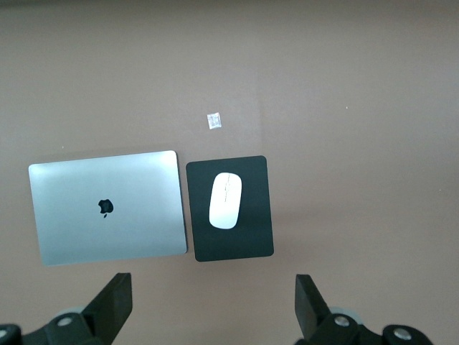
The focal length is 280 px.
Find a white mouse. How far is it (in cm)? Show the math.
Location: (226, 188)
Endpoints: (221, 228), (229, 172)
Apparent size = sqrt((229 - 221)**2 + (228 - 172)**2) = 57 px
Real size ~ 11.2 cm
Depth = focal length * real size / apparent size = 280 * 11.2 / 57 = 55.0 cm
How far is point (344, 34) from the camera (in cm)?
53.6
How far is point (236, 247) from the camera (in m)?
0.573
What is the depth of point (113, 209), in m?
0.564
